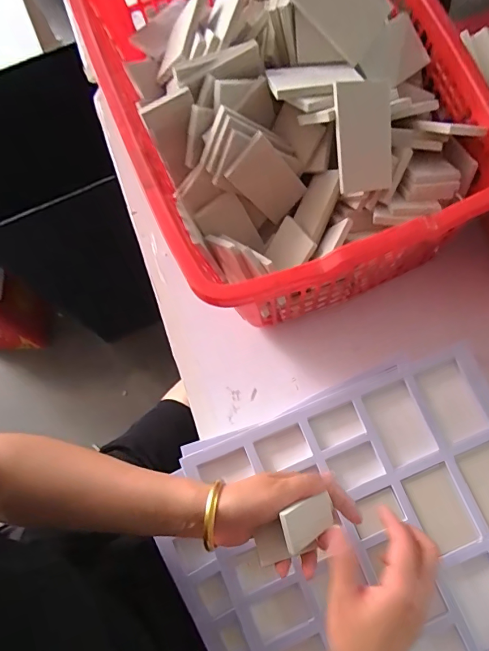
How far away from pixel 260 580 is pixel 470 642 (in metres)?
0.225

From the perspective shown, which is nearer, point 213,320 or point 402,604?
point 402,604

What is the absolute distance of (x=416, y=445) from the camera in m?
0.406

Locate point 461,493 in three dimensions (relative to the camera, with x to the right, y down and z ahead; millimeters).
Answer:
(232, 179, 376)

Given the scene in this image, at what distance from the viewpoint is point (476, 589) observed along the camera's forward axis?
0.336 m

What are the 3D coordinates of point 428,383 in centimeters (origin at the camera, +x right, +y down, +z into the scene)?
(20.8, 6.6, 43.0)

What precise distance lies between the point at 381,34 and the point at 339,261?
259 mm

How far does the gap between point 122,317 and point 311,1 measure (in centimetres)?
113.7

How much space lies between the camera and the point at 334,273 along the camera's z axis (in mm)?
394

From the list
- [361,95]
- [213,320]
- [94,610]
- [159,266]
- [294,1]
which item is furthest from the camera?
[159,266]

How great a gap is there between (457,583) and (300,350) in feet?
1.098

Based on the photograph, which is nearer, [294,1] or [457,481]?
[457,481]

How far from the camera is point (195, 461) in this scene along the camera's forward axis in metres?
0.437

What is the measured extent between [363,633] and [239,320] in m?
0.398

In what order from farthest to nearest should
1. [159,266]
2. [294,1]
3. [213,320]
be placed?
1. [159,266]
2. [213,320]
3. [294,1]

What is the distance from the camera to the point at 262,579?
1.244 feet

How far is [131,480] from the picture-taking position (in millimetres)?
356

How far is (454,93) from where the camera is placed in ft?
1.603

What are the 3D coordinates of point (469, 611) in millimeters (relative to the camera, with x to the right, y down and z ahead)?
(226, 289, 327)

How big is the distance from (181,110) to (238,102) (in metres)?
0.057

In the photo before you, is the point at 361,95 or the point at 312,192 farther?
the point at 312,192

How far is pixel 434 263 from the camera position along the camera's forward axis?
1.729ft

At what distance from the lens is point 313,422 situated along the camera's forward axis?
43.4cm
